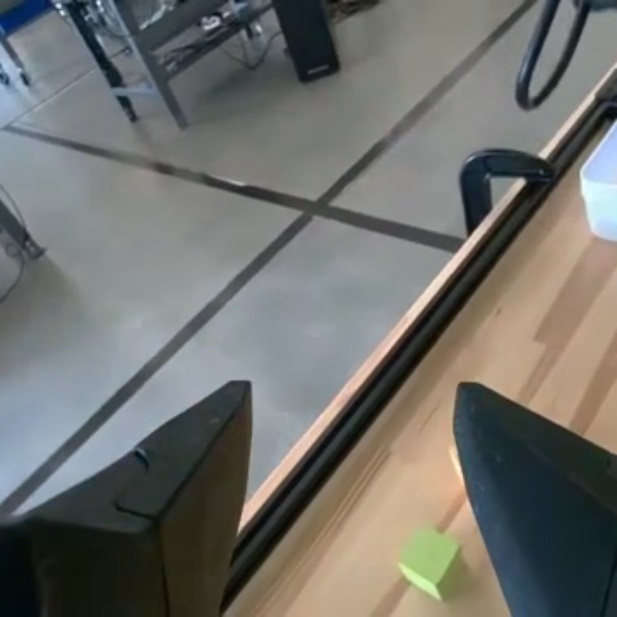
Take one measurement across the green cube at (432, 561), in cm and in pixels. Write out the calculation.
Real span ≈ 3.8 cm
Opposite edges: (405, 543), (458, 578)
Span in pixels = sqrt((458 - 405)^2 + (578 - 543)^2) = 64 px
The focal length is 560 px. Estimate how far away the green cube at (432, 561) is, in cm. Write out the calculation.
Depth = focal length * real span / span in pixels = 560 * 3.8 / 64 = 33.2 cm
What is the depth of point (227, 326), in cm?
195.7
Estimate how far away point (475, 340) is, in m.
0.477
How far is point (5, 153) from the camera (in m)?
4.071
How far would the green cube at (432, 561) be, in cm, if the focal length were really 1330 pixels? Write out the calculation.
Depth = focal length * real span / span in pixels = 1330 * 3.8 / 64 = 79.0 cm
